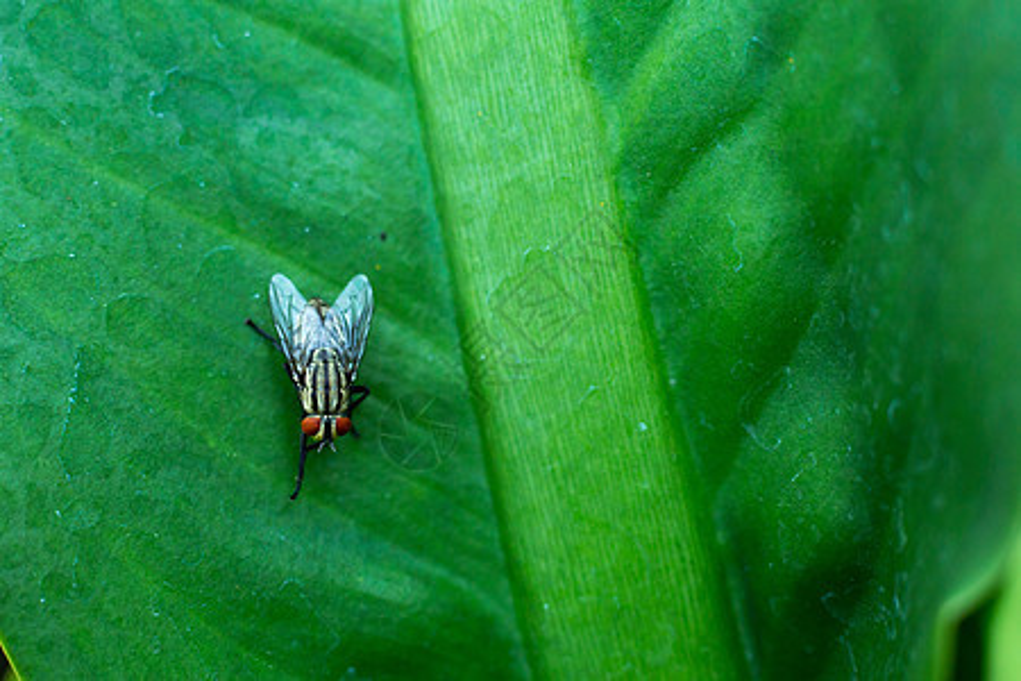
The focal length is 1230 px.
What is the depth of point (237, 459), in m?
0.075
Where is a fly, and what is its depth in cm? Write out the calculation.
Pixel: (321, 357)
Edge pixels: (296, 498), (318, 298)
Apparent span = √((318 - 296)² + (498 - 298)²) = 201 px
True span ≈ 1.3 cm
Depth = focal length × true span / apparent span = 1230 × 1.3 / 201 = 8.0 cm
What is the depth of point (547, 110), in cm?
7.3
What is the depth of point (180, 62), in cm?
7.4
